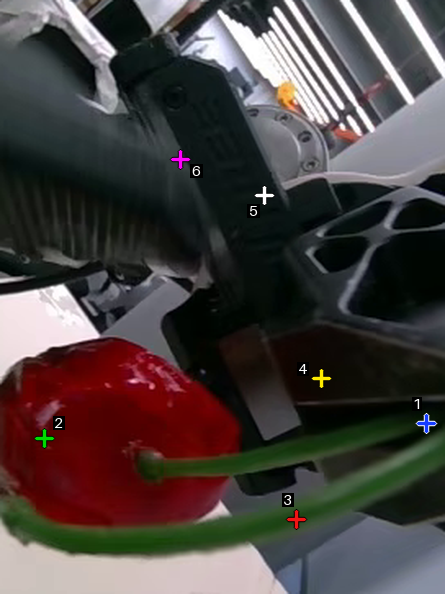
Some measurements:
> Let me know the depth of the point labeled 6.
~10.9 centimeters
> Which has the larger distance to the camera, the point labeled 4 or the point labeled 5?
the point labeled 5
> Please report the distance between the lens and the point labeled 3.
~5.9 centimeters
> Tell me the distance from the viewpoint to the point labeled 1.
~6.2 centimeters
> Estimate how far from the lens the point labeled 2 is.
~8.0 centimeters
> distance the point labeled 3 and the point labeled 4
~1.8 centimeters
